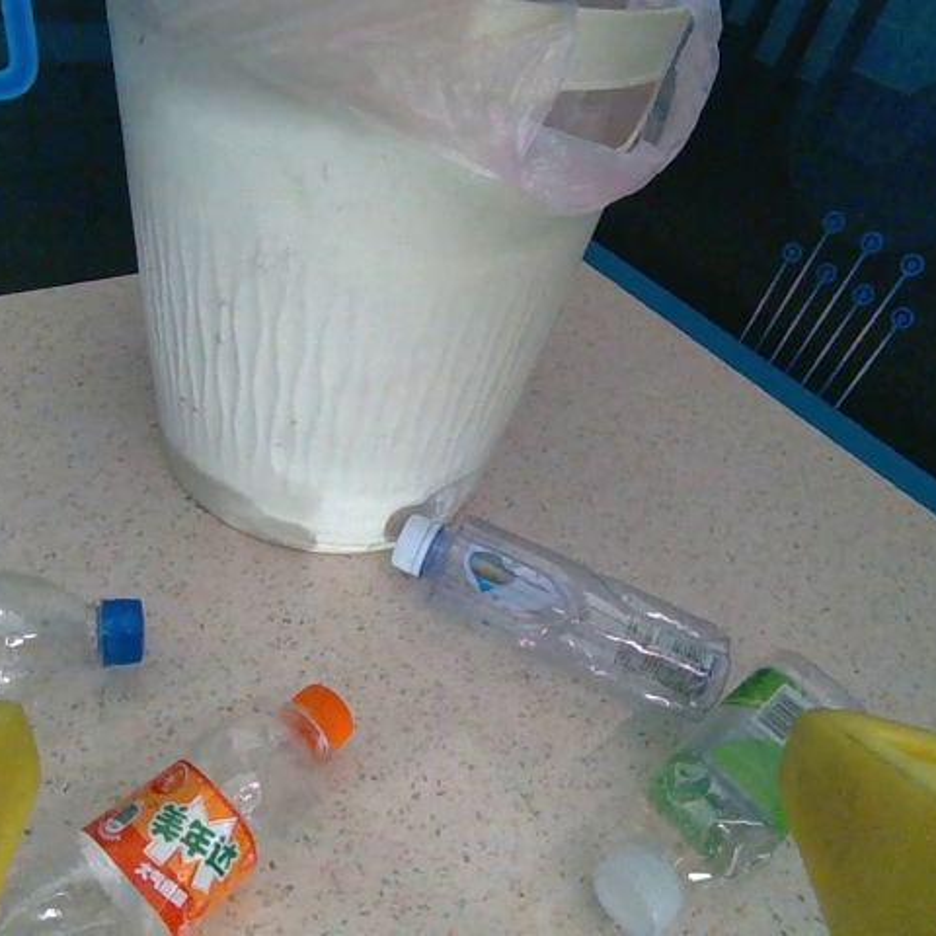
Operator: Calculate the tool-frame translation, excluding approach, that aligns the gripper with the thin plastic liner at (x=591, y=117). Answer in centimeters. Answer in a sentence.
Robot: The in-plane displacement from the gripper axis to the thin plastic liner at (x=591, y=117) amounts to 6.8 centimeters right and 6.1 centimeters up.
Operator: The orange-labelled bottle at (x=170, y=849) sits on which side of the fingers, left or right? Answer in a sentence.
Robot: In the photo, the orange-labelled bottle at (x=170, y=849) is found to the left of the gripper.
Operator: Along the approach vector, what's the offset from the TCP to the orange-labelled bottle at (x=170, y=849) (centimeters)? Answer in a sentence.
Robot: Along where the gripper points, the separation between its tips and the orange-labelled bottle at (x=170, y=849) is 10.6 centimeters.
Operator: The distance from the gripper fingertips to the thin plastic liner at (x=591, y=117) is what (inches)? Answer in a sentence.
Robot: Distance from the claw tips to the thin plastic liner at (x=591, y=117) is estimated at 10.4 inches.
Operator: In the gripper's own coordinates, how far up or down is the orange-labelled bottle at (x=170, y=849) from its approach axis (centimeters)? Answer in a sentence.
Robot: For the arm to point straight at the orange-labelled bottle at (x=170, y=849), its up/down shift in gripper coordinates is 16.7 centimeters down.
